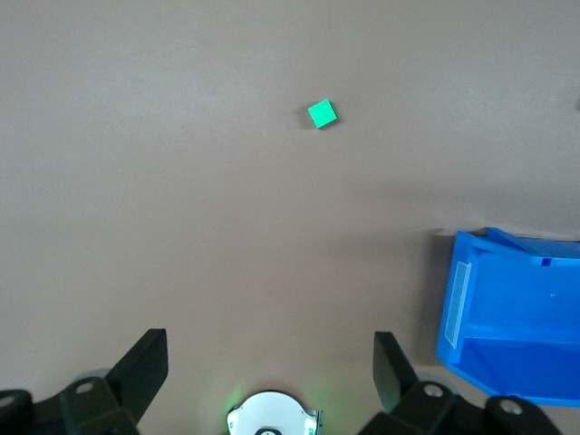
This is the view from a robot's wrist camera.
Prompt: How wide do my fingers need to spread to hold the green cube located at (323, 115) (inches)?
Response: 1.4

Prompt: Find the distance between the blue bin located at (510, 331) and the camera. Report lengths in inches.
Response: 25.4

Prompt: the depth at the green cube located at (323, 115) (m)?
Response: 0.557

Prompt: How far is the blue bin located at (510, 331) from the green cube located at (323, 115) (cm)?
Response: 52.2

